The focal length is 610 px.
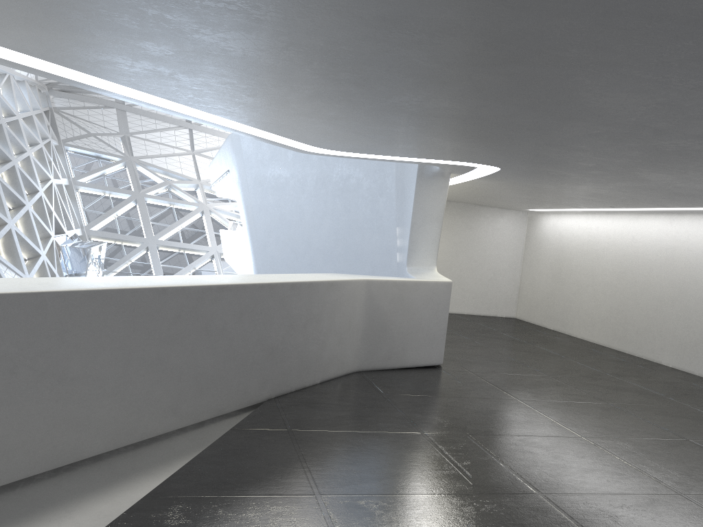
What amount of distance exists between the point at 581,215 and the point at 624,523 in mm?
14452

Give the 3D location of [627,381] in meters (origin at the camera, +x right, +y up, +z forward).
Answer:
(5.76, -2.46, 12.70)

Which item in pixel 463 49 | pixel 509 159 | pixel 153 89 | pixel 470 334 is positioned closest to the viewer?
pixel 463 49

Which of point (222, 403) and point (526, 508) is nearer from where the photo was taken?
point (526, 508)

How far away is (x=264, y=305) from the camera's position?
8.23 meters

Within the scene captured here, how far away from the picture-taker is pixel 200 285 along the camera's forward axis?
710 cm

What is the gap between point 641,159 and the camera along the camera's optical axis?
8.30 meters

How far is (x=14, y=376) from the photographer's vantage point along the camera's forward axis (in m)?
5.21

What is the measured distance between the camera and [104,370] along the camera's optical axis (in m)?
6.03

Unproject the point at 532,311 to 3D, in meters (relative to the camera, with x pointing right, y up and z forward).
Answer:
(6.25, -1.67, 21.03)

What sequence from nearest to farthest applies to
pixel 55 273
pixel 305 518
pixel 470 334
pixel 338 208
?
pixel 305 518 < pixel 470 334 < pixel 338 208 < pixel 55 273

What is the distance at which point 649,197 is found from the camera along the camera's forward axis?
1279 centimetres

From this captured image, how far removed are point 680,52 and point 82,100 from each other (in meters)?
53.0

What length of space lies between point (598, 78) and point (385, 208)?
1191 cm

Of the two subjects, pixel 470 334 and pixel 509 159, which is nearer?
pixel 509 159

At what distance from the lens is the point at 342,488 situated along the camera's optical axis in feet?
19.4

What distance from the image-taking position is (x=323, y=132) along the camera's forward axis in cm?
832

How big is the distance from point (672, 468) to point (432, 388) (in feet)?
12.5

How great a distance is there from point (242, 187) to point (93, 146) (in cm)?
3158

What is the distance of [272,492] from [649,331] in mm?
13245

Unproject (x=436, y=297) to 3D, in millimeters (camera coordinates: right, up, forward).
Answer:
(1661, -661, 11835)

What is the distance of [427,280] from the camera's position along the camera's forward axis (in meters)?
11.7

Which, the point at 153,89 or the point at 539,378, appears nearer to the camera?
the point at 153,89
